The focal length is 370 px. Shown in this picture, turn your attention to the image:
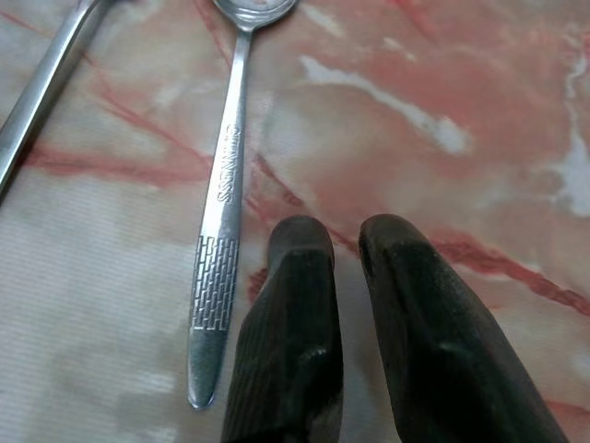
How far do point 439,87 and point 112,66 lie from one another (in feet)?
0.407

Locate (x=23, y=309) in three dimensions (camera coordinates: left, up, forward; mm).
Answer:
(69, -24, 95)

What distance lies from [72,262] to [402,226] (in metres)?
0.090

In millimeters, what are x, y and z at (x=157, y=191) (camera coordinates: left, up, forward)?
(42, 8, 113)

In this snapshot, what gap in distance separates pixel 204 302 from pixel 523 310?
0.352 feet

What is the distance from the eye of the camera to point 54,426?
88 millimetres

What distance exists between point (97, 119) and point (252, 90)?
0.169 feet

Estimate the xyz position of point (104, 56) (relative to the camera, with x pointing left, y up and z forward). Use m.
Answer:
(0.063, 0.054, 0.124)

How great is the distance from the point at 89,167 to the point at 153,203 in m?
0.022

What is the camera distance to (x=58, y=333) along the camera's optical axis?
9.5 centimetres

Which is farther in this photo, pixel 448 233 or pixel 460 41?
pixel 460 41

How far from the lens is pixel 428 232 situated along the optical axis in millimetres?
131

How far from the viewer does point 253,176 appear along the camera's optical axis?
0.396 ft

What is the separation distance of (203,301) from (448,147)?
107mm

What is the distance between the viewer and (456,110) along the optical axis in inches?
5.91

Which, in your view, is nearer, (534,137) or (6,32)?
(6,32)

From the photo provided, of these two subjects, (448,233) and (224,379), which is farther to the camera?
(448,233)

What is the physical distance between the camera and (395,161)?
0.444ft

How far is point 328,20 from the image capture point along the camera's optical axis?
0.491 feet

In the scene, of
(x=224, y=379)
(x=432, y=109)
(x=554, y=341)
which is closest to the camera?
(x=224, y=379)

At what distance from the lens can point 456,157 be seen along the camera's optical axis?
143mm

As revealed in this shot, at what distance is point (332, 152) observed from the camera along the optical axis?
130 mm

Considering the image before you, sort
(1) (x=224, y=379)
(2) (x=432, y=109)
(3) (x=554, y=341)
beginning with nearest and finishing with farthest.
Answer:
(1) (x=224, y=379) → (3) (x=554, y=341) → (2) (x=432, y=109)
